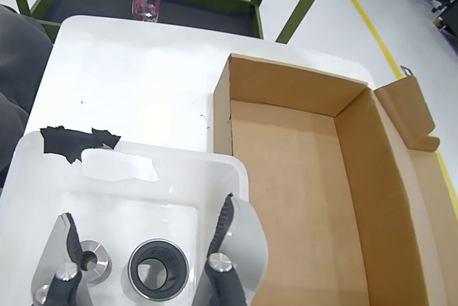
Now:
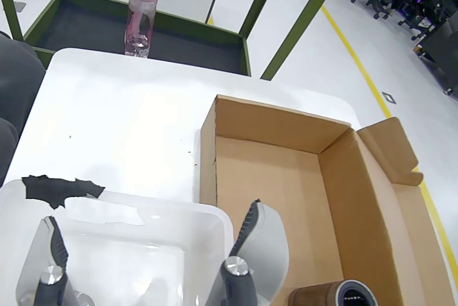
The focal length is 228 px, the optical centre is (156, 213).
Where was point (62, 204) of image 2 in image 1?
[78, 157]
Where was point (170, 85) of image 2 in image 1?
[180, 50]
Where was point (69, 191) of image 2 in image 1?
[85, 142]
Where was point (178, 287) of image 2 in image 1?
[193, 245]
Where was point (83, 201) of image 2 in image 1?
[99, 153]
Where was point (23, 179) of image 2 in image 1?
[41, 131]
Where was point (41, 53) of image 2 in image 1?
[48, 26]
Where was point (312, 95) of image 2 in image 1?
[327, 58]
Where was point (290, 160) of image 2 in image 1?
[305, 123]
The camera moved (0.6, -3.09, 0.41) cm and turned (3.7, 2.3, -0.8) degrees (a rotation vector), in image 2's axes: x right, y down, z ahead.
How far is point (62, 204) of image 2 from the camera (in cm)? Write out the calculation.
Match in image 1: (78, 157)
Lens distortion: small
Without the rotation = (78, 157) rotated by (-3.7, -2.3, 0.8) degrees = (69, 171)
Parallax in y = 171 - 204 = -33 px
Pixels from centre = 171 - 213 = -42 px
Depth = (focal length × move down - pixels from centre × move ahead) / parallax = (228 × (-3.09) - (-42) × 0.41) / (-33) = (-704.52 - (-17.22)) / (-33) = -687.3 / (-33) = 20.8 cm
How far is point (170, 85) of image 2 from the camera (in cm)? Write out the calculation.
Match in image 1: (180, 50)
Lens distortion: too large to triangulate
Depth by eye ≈ 39.5 cm
